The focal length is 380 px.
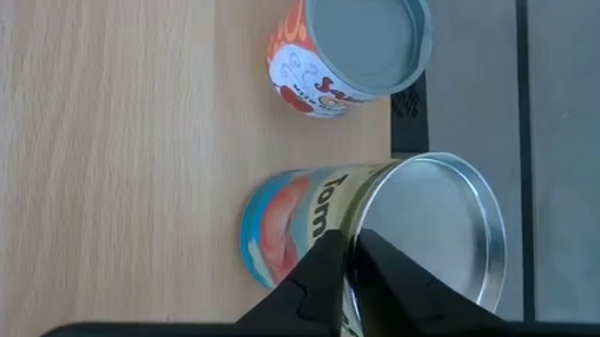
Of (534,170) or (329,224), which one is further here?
(534,170)

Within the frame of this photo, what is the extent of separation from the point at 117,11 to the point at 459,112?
136.6 cm

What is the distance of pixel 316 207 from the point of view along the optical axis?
0.14 meters

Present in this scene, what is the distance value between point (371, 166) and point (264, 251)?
7.0 cm

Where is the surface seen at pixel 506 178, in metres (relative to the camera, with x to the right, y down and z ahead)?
(0.798, 0.039, 1.453)

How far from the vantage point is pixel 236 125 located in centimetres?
20.7

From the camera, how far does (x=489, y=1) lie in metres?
1.47

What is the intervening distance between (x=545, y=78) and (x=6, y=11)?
1.85 m

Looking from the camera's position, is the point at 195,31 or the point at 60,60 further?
the point at 195,31

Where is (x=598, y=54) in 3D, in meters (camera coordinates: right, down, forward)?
(1.380, -0.527, 1.738)

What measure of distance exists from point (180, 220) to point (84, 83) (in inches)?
3.07

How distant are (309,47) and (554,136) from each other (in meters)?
1.78

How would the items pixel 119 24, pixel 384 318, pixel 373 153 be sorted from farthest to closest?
1. pixel 373 153
2. pixel 119 24
3. pixel 384 318

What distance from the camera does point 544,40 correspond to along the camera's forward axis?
5.221ft

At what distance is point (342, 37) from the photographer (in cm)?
16.9

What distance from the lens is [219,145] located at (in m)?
0.20

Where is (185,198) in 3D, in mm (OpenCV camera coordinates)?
(-58, 15, 194)

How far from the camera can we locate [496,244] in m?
0.14

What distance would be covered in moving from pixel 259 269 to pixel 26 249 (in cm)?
10.2

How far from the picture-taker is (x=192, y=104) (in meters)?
0.20

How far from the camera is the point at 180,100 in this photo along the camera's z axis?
19.7cm

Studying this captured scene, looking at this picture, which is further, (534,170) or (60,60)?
(534,170)

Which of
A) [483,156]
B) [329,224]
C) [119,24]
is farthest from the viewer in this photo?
[483,156]
